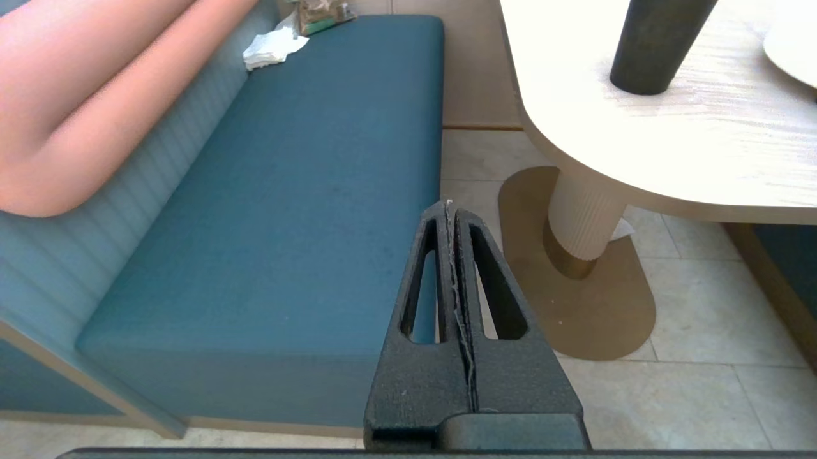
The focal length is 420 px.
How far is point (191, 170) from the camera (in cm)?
88.0
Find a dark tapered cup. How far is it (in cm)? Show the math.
Location: (665, 21)
Endpoints: (621, 32), (688, 50)
Apparent span = √((688 - 621)² + (50 - 32)²) = 69 px
Actual span ≈ 6.6 cm
Depth = focal length × actual span / apparent span = 420 × 6.6 / 69 = 40.2 cm
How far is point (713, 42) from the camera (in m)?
0.55
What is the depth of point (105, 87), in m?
0.62
